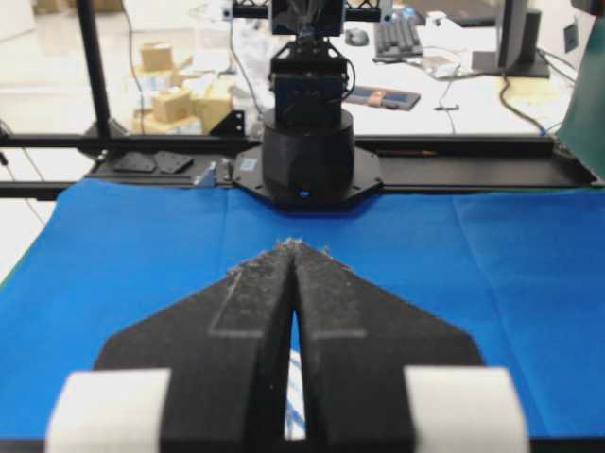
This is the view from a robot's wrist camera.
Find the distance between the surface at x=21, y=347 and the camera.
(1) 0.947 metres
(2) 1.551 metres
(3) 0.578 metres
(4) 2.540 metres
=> (3)
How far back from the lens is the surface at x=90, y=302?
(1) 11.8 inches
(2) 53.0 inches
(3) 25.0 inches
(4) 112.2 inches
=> (3)
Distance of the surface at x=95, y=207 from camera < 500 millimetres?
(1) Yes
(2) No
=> (2)
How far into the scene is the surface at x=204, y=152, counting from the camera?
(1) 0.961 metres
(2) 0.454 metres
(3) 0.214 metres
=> (1)
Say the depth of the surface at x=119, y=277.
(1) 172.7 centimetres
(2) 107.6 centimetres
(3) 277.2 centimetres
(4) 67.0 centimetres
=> (4)
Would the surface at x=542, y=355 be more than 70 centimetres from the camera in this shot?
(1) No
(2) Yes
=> (1)
